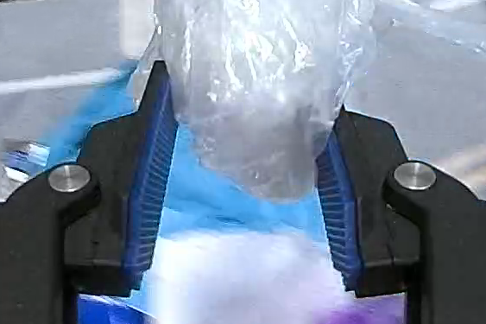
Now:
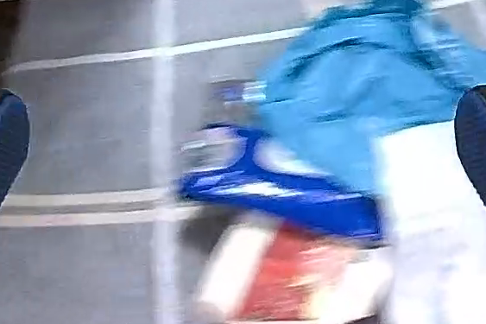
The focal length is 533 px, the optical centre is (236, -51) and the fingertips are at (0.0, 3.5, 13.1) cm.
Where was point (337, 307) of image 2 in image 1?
out of view
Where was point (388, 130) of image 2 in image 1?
[182, 228]
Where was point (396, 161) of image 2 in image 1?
[172, 267]
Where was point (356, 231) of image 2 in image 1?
out of view
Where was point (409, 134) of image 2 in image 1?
[194, 236]
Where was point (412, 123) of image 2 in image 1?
[215, 220]
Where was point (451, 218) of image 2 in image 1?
out of view
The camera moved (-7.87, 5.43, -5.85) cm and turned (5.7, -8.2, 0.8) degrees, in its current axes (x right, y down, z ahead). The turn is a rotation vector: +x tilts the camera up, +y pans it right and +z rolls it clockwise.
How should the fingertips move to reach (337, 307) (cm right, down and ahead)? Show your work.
In image 1: out of view, so can't triangulate
Depth ≈ 20.7 cm
Right of the camera ≈ 4.8 cm
Down from the camera ≈ 16.9 cm
Offset = (right, down, depth) − fingertips = (4.8, 16.9, 20.7) − (0.0, 3.5, 13.1) = (4.8, 13.4, 7.6) cm
Would the fingertips close on that exact spot? no
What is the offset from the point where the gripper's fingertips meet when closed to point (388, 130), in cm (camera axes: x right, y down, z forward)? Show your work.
In image 1: (182, 228)
Lens distortion: too large to triangulate
Depth ≈ 26.8 cm
Right of the camera ≈ 8.2 cm
Down from the camera ≈ 9.8 cm
Offset = (right, down, depth) − fingertips = (8.2, 9.8, 26.8) − (0.0, 3.5, 13.1) = (8.2, 6.3, 13.7) cm
Would the fingertips close on that exact spot? no
